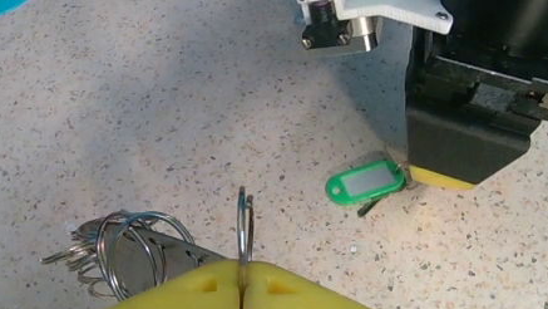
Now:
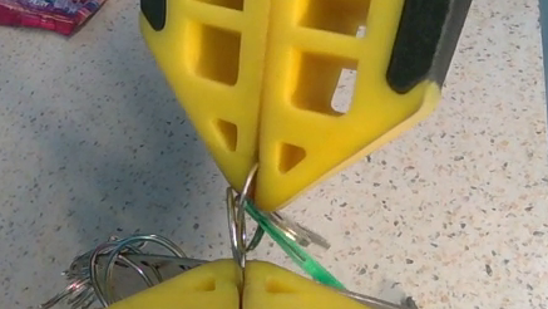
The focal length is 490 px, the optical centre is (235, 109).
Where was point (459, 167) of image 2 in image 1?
[546, 208]
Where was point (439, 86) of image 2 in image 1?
moved
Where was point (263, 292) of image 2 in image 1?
on the gripper
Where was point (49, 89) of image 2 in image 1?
[179, 17]
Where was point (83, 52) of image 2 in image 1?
out of view
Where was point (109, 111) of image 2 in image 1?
[229, 52]
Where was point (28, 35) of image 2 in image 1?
out of view
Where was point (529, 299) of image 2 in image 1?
out of view
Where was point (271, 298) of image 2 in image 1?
on the gripper
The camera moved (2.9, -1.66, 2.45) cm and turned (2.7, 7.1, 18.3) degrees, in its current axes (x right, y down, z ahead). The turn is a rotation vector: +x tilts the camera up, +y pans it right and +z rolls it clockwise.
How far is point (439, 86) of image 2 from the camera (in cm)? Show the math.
Match in image 1: it moved, so can't triangulate
Depth by eye: about 7.3 cm
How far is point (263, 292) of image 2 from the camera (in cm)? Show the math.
Match in image 1: it moves with the camera, so can't triangulate
Depth by eye: about 7.8 cm
